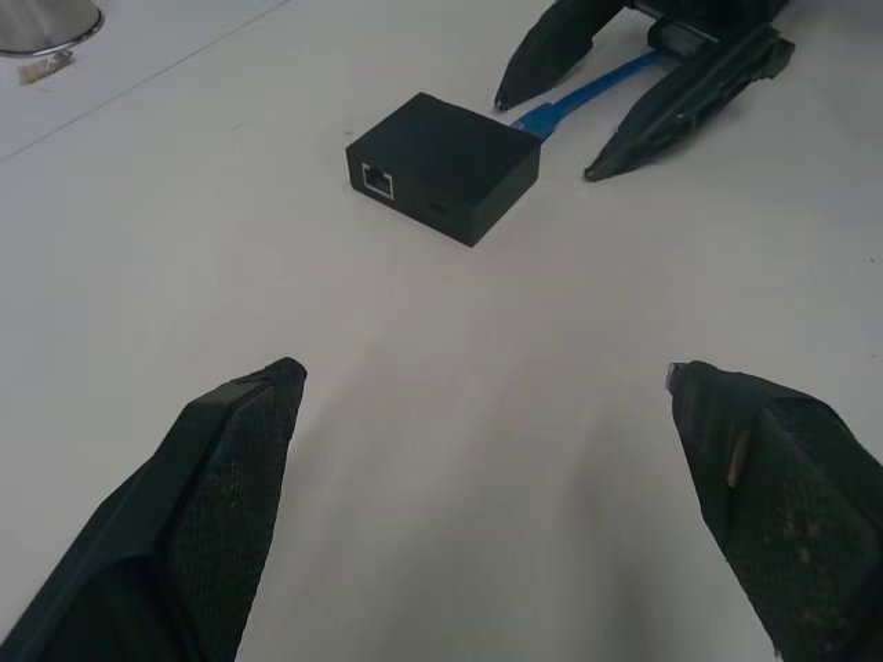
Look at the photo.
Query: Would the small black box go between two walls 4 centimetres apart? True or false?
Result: false
